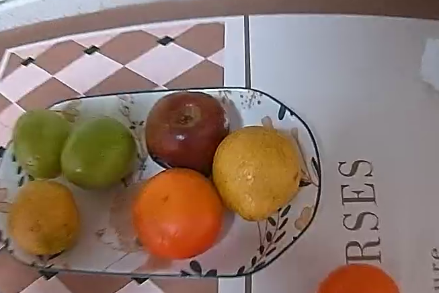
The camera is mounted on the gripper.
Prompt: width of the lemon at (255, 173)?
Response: 6.1 cm

